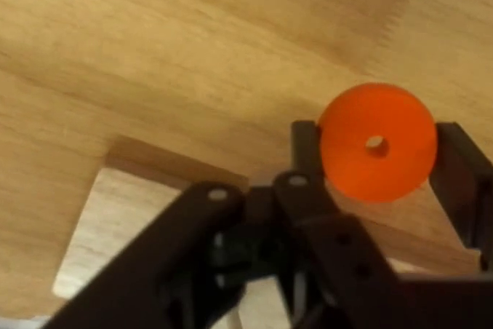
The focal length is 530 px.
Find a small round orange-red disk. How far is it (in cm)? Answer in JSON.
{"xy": [377, 120], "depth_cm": 15.7}
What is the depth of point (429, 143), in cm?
15.8
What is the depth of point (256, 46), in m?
0.197
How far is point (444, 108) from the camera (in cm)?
22.1
